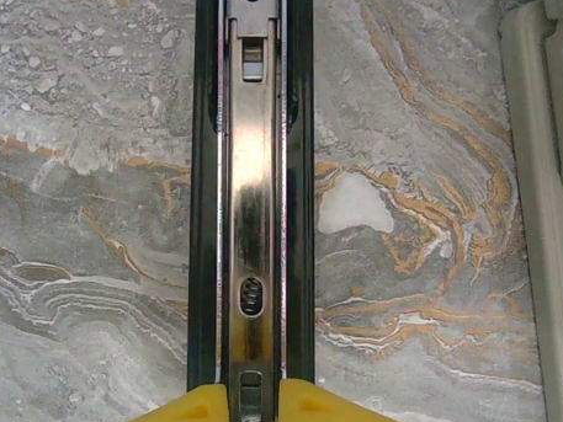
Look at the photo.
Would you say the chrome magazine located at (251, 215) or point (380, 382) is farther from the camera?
point (380, 382)
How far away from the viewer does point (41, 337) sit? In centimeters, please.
13.8cm
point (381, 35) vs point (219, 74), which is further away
point (381, 35)
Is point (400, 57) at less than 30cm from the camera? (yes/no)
yes
